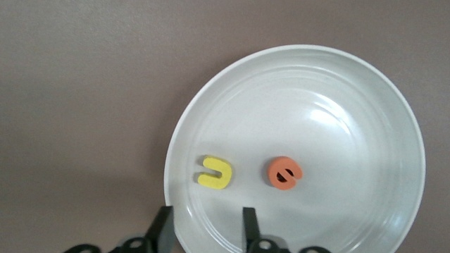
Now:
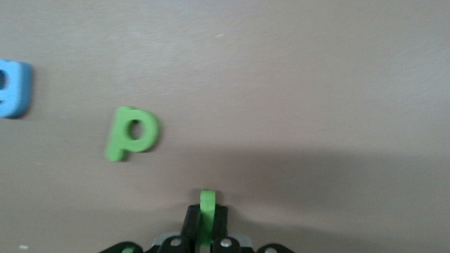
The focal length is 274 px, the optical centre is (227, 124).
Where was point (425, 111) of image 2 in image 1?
[107, 94]
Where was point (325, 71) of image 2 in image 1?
[31, 53]
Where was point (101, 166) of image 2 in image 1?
out of view
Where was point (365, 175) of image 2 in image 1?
[60, 136]
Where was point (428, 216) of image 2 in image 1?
[106, 171]
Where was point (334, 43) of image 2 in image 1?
[39, 33]
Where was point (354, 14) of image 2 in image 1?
[56, 13]
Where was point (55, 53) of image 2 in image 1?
out of view
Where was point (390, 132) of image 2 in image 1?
[80, 106]
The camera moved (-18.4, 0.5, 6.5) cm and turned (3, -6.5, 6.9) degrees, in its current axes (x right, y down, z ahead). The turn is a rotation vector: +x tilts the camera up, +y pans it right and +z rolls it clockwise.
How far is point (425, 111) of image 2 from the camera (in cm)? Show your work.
In image 1: (107, 94)
Lens distortion: small
With the camera's turn undone = (107, 94) rotated by (-3, 6.5, -6.9) degrees = (141, 122)
Parallax in x = 141 - 425 = -284 px
Pixels from centre = 141 - 227 = -86 px
Depth = (focal length * move right - pixels from centre * move ahead) / parallax = (274 * (-18.4) - (-86) * 6.5) / (-284) = (-5041.6 - (-559)) / (-284) = -4482.6 / (-284) = 15.8 cm
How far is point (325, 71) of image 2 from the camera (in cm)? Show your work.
In image 1: (31, 53)
Lens distortion: small
With the camera's turn undone = (31, 53) rotated by (-3, 6.5, -6.9) degrees = (71, 93)
Parallax in x = 71 - 325 = -254 px
Pixels from centre = 71 - 227 = -156 px
Depth = (focal length * move right - pixels from centre * move ahead) / parallax = (274 * (-18.4) - (-156) * 6.5) / (-254) = (-5041.6 - (-1014)) / (-254) = -4027.6 / (-254) = 15.9 cm
